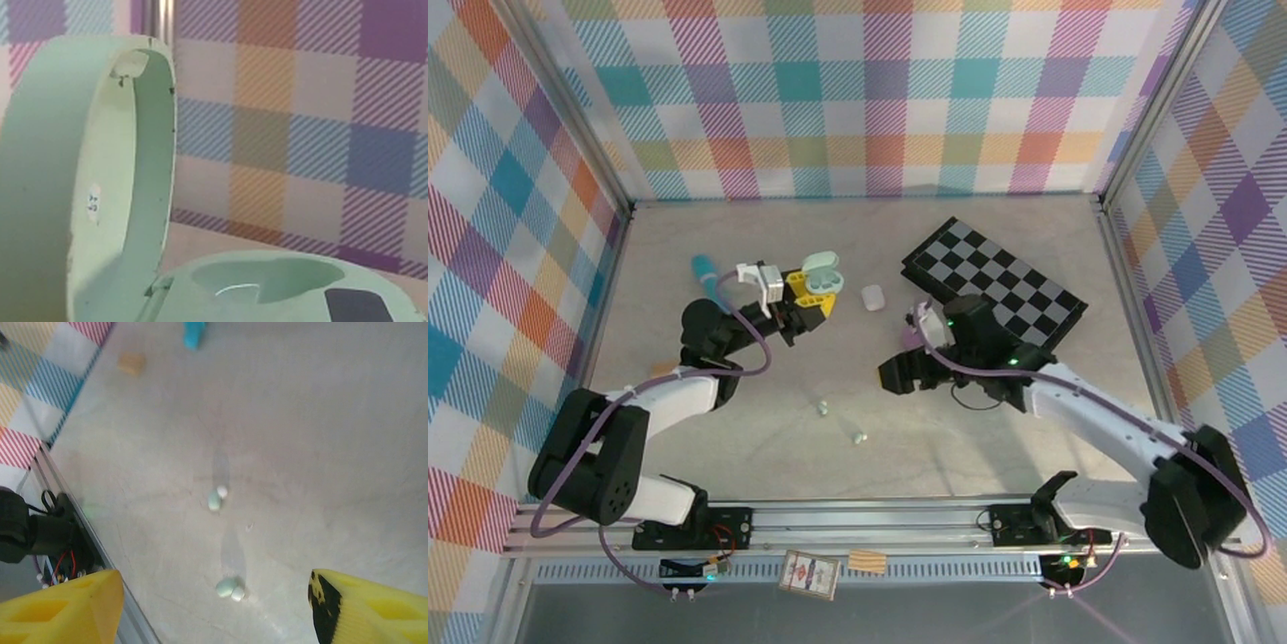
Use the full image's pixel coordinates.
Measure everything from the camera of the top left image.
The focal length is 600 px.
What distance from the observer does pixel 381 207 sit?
789 millimetres

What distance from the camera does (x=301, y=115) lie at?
32.12 inches

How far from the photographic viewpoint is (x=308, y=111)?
2.654ft

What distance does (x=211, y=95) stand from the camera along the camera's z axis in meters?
0.876

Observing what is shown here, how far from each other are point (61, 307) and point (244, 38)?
2.612ft

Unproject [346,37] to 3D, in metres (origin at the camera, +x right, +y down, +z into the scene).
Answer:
(0.173, -0.161, 0.759)

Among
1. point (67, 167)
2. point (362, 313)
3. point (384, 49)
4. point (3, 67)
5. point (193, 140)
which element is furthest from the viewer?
point (193, 140)

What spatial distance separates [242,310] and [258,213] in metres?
0.809

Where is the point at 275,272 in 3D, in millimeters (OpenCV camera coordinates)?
(10, 18, 96)

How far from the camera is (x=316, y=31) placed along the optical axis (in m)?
0.777

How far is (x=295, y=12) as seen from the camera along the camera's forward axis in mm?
786

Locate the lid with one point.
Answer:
(76, 212)

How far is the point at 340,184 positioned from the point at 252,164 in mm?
135

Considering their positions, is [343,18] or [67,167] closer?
[67,167]

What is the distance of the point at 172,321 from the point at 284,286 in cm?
2.3

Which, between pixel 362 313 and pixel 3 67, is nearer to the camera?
pixel 362 313

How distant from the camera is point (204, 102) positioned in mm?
886

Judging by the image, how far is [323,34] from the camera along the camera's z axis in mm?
773
